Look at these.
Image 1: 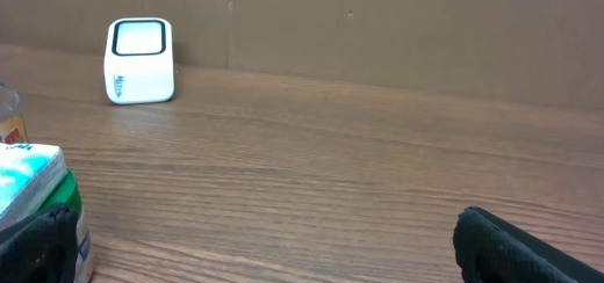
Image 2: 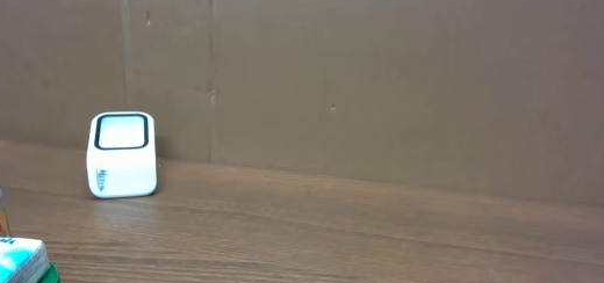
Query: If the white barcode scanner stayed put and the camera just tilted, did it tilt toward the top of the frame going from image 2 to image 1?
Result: No
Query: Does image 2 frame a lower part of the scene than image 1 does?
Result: No
